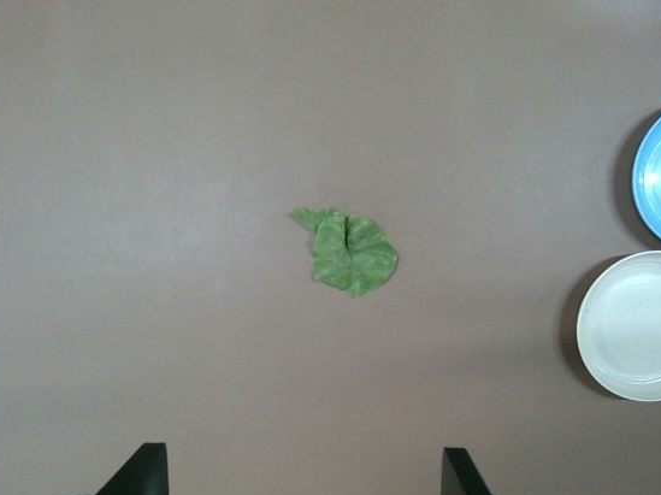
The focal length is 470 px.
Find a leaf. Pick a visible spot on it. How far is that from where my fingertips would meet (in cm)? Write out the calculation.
Where the fingertips would meet: at (305, 470), depth ≈ 16.4 cm
Leaf: at (356, 258), depth ≈ 62.1 cm
Forward = object depth - fingertip depth = 62.1 - 16.4 = 45.7 cm
Right of the fingertips ≈ 4.0 cm
Down from the fingertips ≈ -11.0 cm
Straight-line distance = √(forward² + right² + down²) = √(45.7² + 4.0² + (-11.0)²) = 47.2 cm
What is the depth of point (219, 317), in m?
0.639
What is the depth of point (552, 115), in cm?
60.3
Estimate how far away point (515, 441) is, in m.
0.645
